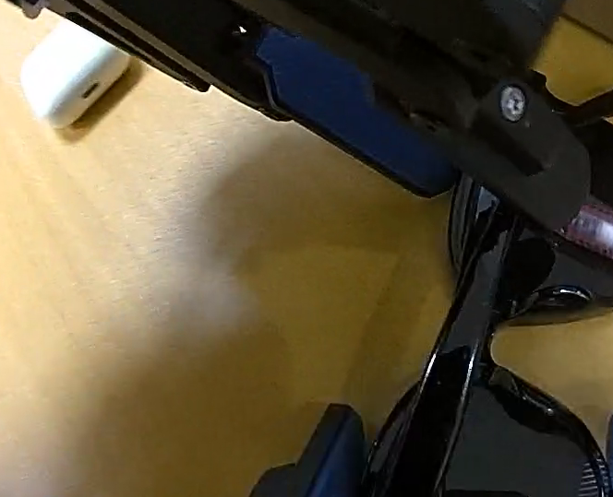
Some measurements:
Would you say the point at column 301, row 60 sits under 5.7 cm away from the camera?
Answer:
No
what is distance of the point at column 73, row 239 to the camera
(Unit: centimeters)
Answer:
The depth is 17.9 cm.
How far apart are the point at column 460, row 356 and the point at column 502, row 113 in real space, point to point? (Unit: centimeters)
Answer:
approx 5.6 cm
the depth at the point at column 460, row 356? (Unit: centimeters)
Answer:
I'd estimate 11.5 cm.
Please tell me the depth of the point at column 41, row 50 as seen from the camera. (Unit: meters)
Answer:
0.208 m or so.
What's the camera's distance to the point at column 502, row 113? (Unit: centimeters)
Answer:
Somewhere near 8.1 cm.
